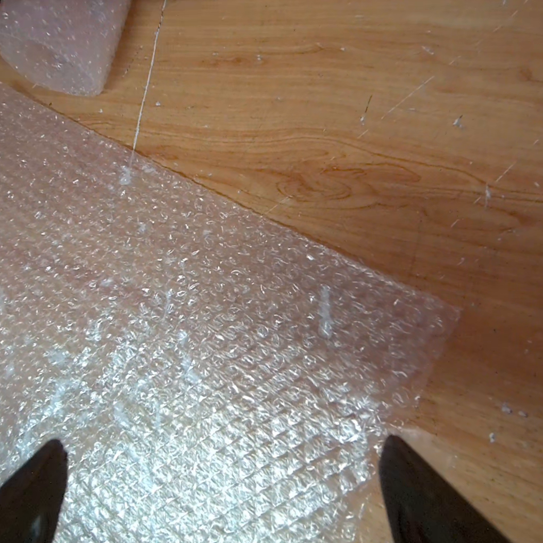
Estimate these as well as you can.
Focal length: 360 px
For the bubble wrap @ 60,18, give the up-or-down offset from the gripper's boresight in the wrist image. Measure in cm. Number only. Positive means down. Answer: -11.5
what is distance of the bubble wrap @ 60,18 to the camera
Measure in cm. Number only. Answer: 26.4
Relative to my fingertips, how far to the side is the bubble wrap @ 60,18 (cm)? Number only. Count right as positive. Answer: -12.4
